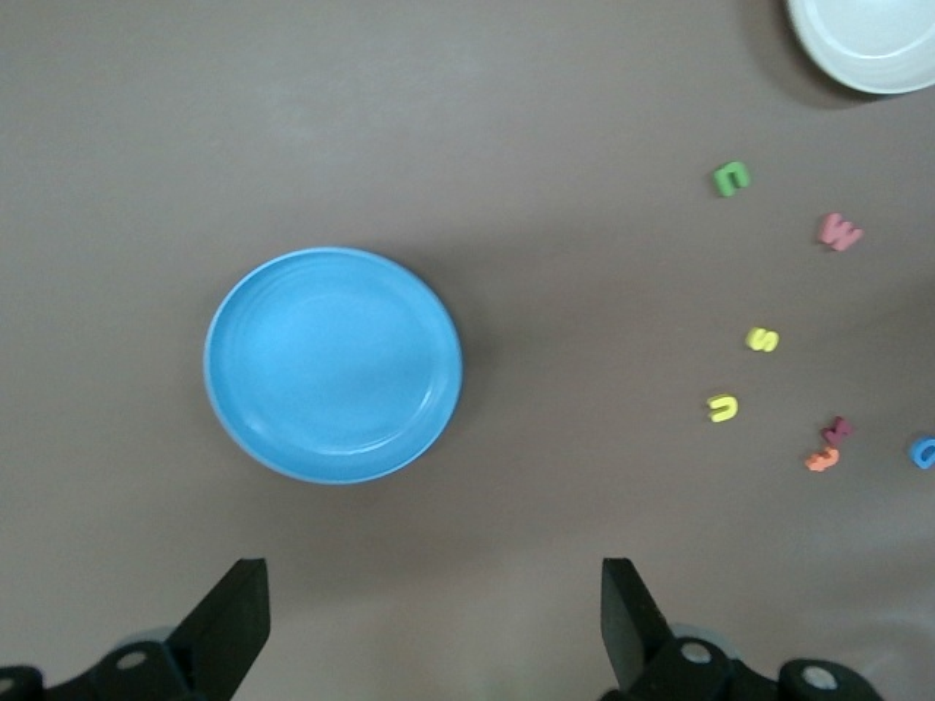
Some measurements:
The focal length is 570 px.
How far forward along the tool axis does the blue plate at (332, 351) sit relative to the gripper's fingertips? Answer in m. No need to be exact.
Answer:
Still 0.30 metres.
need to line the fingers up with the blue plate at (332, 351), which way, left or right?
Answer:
From what I can see, left.
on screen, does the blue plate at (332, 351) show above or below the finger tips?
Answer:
In the picture, the blue plate at (332, 351) is above the finger tips.
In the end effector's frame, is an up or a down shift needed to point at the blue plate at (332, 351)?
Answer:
Move up.
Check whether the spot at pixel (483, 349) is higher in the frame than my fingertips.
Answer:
Yes.
